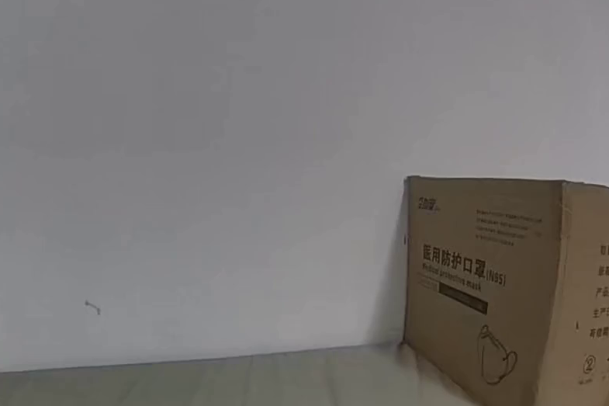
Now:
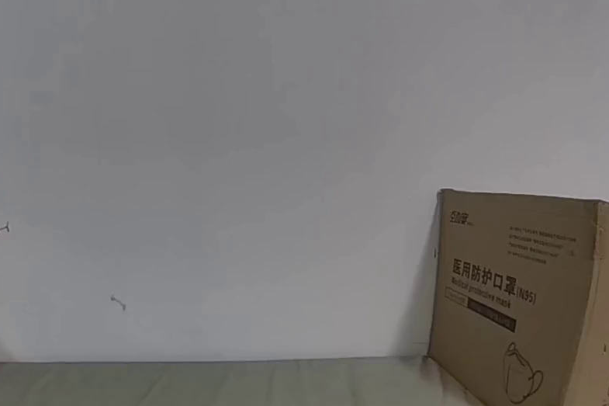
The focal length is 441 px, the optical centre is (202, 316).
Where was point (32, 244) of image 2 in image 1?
[5, 254]
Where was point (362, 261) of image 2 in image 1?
[332, 252]
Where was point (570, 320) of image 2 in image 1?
[540, 300]
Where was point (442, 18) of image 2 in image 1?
[402, 7]
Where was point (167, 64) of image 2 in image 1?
[128, 68]
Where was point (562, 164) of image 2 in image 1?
[529, 146]
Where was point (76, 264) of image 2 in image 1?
[49, 271]
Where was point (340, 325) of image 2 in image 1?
[314, 317]
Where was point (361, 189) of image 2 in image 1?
[328, 181]
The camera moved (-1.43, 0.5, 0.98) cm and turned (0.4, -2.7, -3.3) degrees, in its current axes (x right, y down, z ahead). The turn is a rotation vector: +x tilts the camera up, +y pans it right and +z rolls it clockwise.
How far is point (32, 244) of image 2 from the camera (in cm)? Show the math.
Same point in image 1: (5, 254)
Lens distortion: too large to triangulate
Depth ≈ 116.1 cm
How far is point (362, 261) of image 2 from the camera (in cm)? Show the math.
Same point in image 1: (332, 252)
Lens distortion: too large to triangulate
Depth ≈ 116.5 cm
